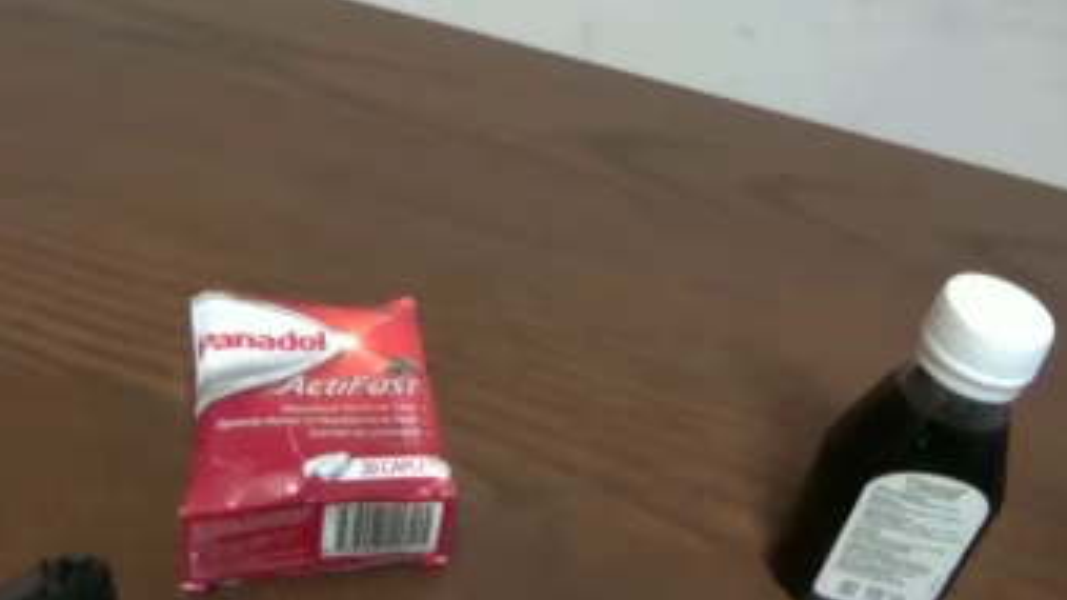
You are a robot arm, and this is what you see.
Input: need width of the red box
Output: 64 mm.
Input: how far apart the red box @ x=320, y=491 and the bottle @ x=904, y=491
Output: 155 mm.
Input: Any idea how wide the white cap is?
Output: 30 mm.
